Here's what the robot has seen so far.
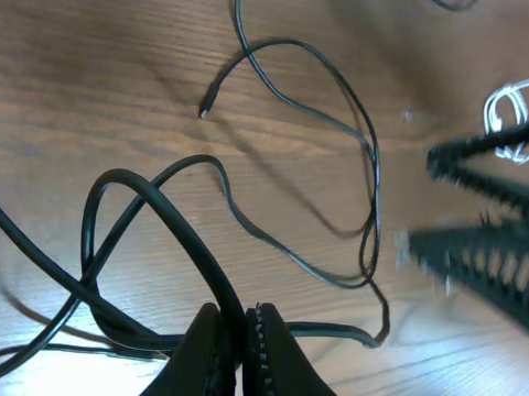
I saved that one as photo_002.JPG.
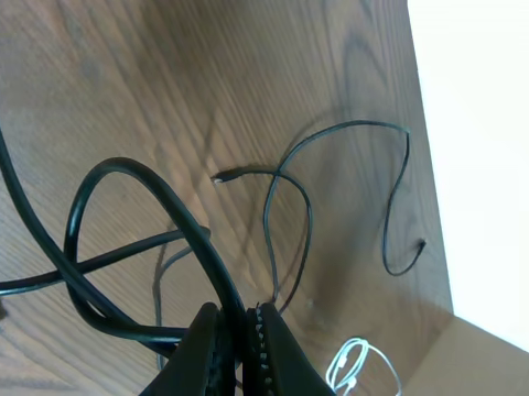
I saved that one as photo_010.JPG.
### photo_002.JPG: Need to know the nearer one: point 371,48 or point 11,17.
Point 11,17.

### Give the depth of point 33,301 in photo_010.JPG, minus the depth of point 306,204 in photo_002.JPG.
-10.4 cm.

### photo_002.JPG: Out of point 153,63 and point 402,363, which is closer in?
Point 153,63.

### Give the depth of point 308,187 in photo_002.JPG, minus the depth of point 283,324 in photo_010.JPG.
27.8 cm.

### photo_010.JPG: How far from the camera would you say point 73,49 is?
About 22.4 cm.

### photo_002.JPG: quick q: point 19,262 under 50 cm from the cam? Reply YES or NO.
YES.

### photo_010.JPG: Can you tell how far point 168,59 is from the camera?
About 26.7 cm.

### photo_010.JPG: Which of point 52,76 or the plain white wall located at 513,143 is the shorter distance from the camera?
Point 52,76.

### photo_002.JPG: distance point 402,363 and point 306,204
About 23.2 cm.

